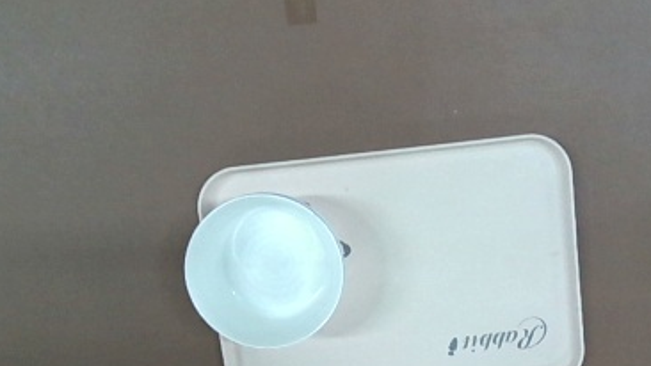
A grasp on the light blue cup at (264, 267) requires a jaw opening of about 12 cm.
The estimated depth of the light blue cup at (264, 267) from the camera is 56 cm.
